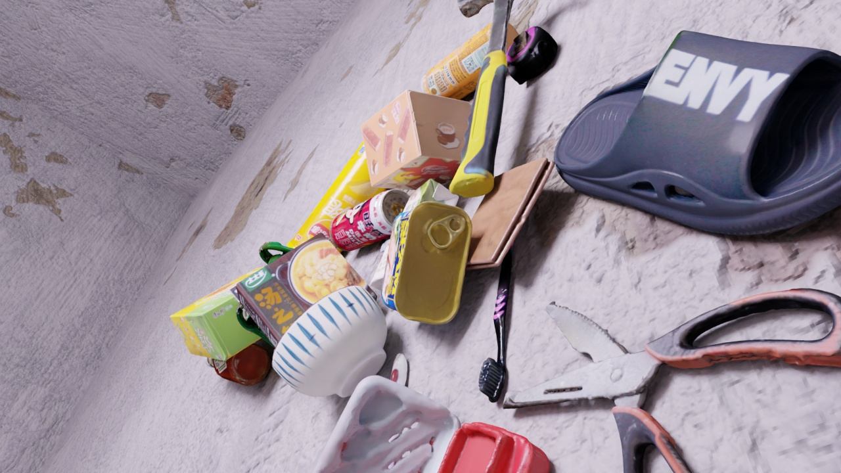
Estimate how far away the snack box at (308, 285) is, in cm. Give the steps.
Edges: (248, 317), (348, 262)
Real size: about 12.4 cm
Size in pixels = sqrt((348 - 248)^2 + (317 - 262)^2) = 114 px
Focal length: about 600 px
Distance from the camera = focal length * real size / size in pixels = 600 * 12.4 / 114 = 65.3 cm
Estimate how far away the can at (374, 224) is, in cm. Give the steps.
Edges: (330, 238), (409, 196)
Real size: about 11.4 cm
Size in pixels = sqrt((409 - 330)^2 + (238 - 196)^2) = 89 px
Distance from the camera = focal length * real size / size in pixels = 600 * 11.4 / 89 = 76.9 cm
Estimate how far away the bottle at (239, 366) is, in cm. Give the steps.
Edges: (213, 368), (272, 350)
Real size: about 9.2 cm
Size in pixels = sqrt((272 - 213)^2 + (368 - 350)^2) = 62 px
Distance from the camera = focal length * real size / size in pixels = 600 * 9.2 / 62 = 89.0 cm
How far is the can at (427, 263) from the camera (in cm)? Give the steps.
Edges: (434, 201), (413, 321)
Real size: about 11.0 cm
Size in pixels = sqrt((434 - 413)^2 + (321 - 201)^2) = 122 px
Distance from the camera = focal length * real size / size in pixels = 600 * 11.0 / 122 = 54.1 cm
